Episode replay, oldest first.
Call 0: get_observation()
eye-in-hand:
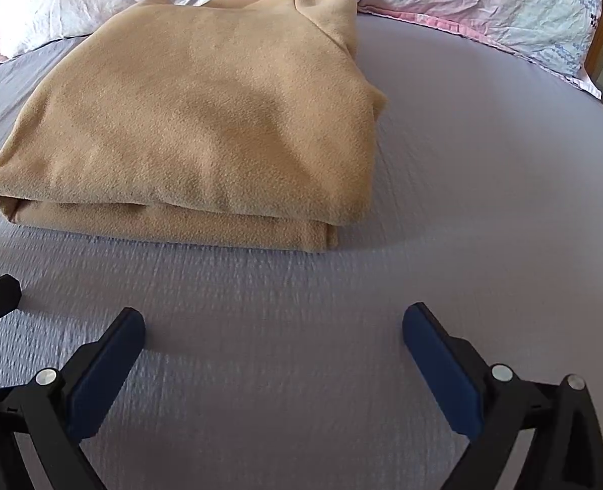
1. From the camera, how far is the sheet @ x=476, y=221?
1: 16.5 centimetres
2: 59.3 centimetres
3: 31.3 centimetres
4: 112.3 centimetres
1
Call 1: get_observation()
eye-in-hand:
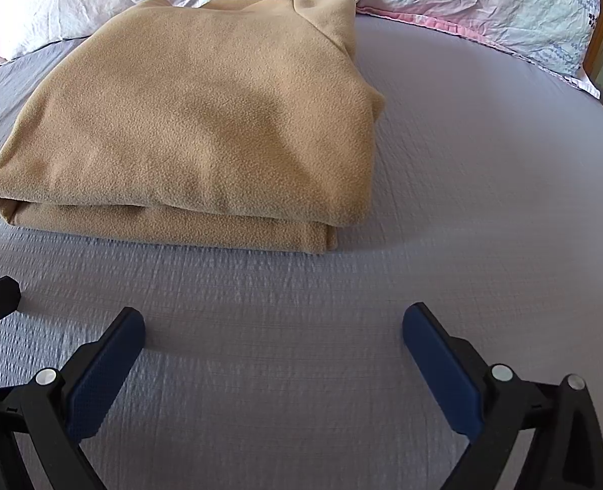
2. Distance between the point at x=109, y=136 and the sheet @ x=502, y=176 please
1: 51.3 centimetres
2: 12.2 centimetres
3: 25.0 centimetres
3
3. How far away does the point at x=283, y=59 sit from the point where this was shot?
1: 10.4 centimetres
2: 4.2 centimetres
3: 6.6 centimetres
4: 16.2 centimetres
4
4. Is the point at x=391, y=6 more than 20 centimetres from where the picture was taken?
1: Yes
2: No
1
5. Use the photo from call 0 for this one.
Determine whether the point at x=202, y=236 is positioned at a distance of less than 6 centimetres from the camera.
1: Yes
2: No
2
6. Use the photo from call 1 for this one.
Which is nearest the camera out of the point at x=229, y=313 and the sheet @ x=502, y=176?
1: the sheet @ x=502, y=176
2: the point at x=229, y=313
2
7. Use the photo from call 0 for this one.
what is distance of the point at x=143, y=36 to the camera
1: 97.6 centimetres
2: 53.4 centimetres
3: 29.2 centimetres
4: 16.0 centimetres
4
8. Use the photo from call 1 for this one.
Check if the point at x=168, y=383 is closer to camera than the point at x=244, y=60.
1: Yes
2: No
1
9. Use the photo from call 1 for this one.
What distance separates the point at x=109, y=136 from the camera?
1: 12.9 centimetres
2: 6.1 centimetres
1
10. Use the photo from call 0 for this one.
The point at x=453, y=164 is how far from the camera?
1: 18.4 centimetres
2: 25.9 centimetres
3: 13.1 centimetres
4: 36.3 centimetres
1
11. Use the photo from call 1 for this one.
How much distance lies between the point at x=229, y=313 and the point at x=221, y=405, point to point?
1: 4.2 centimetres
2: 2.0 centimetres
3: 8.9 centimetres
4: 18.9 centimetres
1
